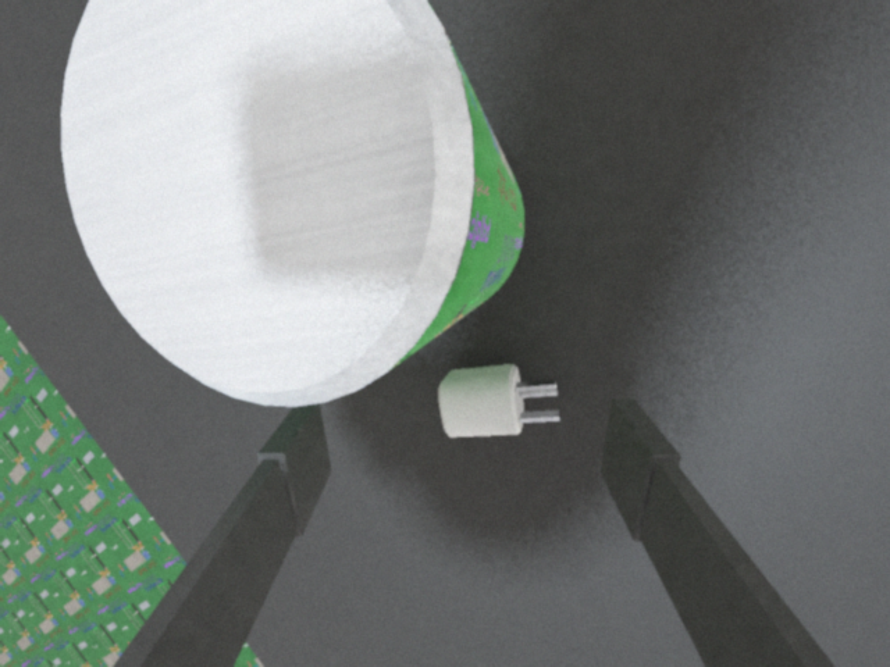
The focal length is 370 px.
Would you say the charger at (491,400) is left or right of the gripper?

Hmm, right.

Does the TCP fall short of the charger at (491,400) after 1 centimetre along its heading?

Yes

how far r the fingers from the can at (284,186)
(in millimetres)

It measures 82 millimetres.

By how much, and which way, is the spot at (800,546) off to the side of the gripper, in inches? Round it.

From here, 5 inches to the right.

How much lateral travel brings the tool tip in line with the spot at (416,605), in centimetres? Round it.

Estimate: 2 centimetres to the left.

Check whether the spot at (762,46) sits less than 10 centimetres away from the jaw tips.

No

